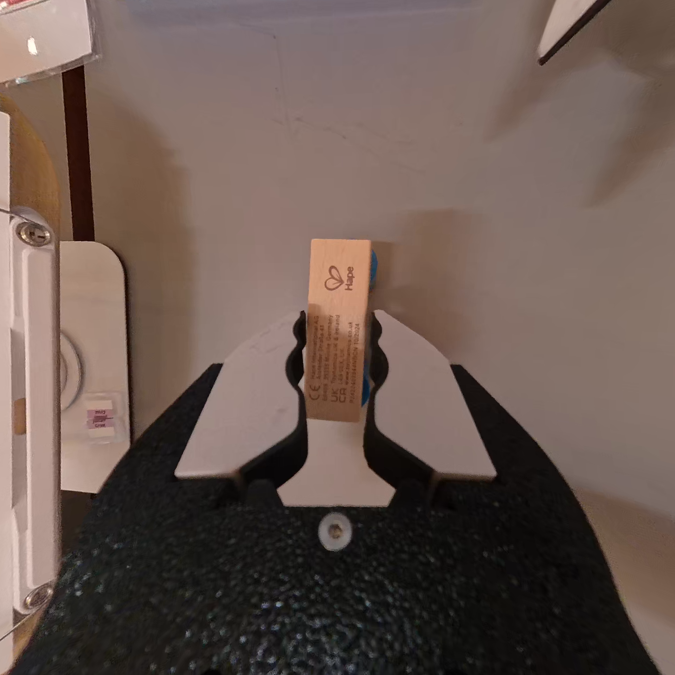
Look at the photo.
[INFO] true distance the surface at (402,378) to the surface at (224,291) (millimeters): 197
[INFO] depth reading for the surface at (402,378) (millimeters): 87
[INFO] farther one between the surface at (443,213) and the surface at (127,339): surface at (127,339)
